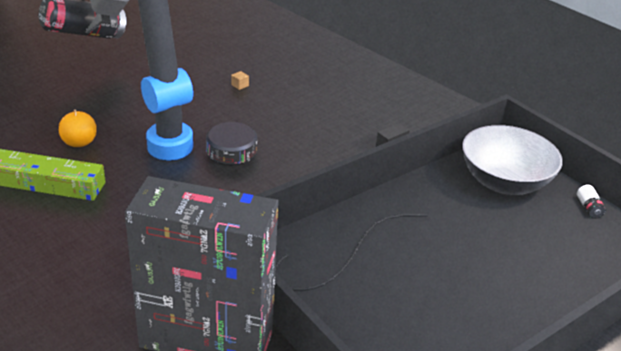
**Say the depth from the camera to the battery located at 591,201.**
From where the picture was taken, the battery located at 591,201 is about 3.9 ft away.

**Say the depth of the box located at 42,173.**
From where the picture was taken, the box located at 42,173 is about 3.7 ft away.

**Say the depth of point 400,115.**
From where the picture was taken, point 400,115 is about 4.6 ft away.

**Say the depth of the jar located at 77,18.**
From where the picture was taken, the jar located at 77,18 is about 4.5 ft away.

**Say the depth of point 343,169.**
From where the picture was taken, point 343,169 is about 3.7 ft away.

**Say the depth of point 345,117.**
From where the picture was taken, point 345,117 is about 4.5 ft away.

